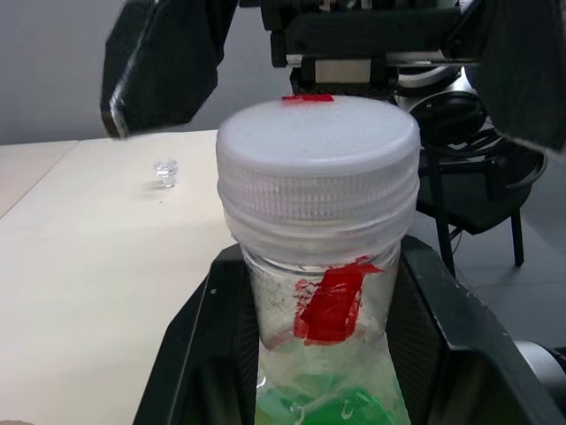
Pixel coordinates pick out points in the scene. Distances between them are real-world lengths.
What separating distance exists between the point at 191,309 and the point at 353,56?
0.282 feet

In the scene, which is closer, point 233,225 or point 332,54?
point 233,225

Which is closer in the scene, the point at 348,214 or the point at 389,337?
the point at 348,214

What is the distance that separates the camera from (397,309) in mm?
71

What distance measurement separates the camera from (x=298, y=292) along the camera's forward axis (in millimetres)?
64

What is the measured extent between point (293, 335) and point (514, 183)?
3.529 feet

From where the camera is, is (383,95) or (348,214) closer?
(348,214)

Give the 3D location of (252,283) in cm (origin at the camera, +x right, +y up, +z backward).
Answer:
(-0.6, -1.4, -6.9)

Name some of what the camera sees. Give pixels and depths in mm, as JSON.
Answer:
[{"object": "cap", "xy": [318, 163], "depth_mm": 52}, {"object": "juice bottle", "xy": [323, 355], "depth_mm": 75}]

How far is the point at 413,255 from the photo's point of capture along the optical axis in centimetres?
7.0

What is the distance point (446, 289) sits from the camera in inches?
2.45

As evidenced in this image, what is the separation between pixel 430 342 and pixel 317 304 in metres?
0.020

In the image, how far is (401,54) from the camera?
0.332ft

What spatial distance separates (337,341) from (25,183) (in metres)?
0.556

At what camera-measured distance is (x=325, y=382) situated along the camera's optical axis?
0.269 ft

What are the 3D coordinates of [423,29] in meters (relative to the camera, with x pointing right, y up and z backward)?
(0.039, 0.051, -0.095)

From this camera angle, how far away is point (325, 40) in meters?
0.105

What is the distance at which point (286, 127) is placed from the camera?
62 mm
